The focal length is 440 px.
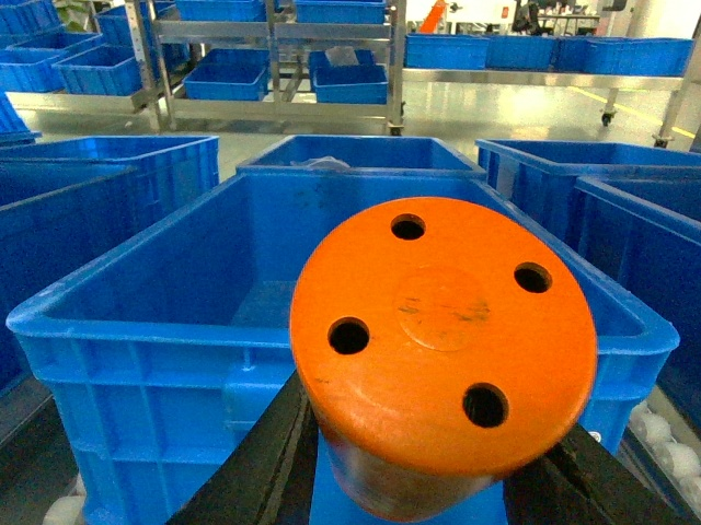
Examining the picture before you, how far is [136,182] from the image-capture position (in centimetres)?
61.9

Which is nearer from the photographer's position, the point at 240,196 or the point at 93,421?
the point at 93,421

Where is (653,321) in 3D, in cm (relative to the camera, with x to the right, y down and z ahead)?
(14.7, 2.4, 21.8)

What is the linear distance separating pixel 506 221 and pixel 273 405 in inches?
1.99

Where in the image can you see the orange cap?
[444,339]

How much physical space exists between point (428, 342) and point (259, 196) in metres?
0.558

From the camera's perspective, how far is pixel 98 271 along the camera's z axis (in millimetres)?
262

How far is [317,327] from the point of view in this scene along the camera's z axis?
0.063 meters

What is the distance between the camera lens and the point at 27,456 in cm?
34.5

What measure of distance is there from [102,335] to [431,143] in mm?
923

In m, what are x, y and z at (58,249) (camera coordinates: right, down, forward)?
(-0.317, -0.024, 0.464)

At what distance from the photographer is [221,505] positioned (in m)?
0.063

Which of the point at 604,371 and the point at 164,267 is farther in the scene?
the point at 164,267

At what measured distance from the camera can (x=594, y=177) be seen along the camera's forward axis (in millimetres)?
598

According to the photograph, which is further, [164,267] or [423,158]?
[423,158]

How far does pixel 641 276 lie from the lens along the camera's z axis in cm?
46.3

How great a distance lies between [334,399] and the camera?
6.4cm

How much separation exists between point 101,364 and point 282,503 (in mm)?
181
